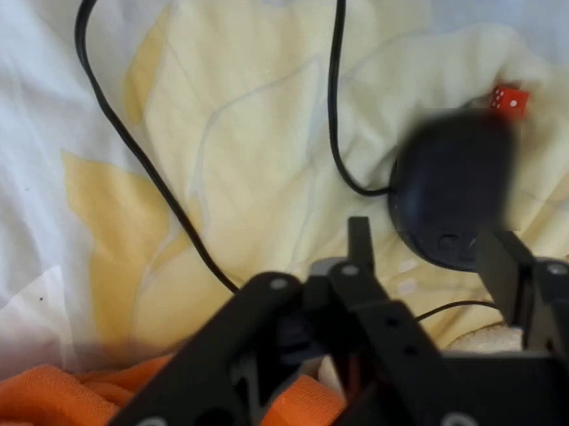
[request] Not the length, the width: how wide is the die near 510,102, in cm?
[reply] approx. 2.2 centimeters
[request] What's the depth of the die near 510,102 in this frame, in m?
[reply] approx. 0.276 meters
